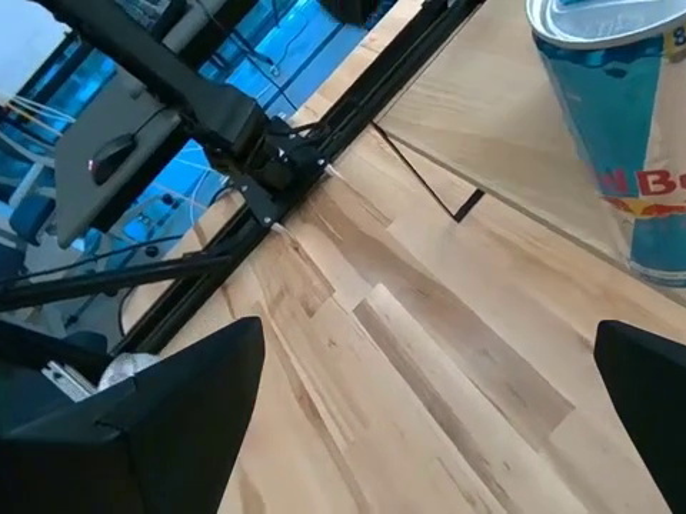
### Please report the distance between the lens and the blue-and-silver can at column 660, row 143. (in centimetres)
11.5 centimetres or so.

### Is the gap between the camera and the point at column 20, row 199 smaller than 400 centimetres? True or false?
True

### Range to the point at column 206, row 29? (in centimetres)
I'd estimate 89.9 centimetres.

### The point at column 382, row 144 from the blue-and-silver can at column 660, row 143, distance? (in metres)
roughly 0.507 metres

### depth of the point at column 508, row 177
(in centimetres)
Estimated at 26.6 centimetres.

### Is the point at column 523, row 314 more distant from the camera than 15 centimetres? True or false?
True

